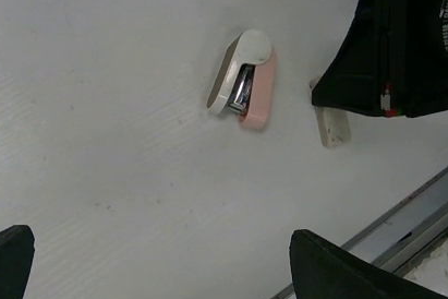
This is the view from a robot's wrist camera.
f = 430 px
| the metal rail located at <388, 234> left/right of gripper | Right |
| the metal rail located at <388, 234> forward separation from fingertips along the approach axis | 0.11 m |
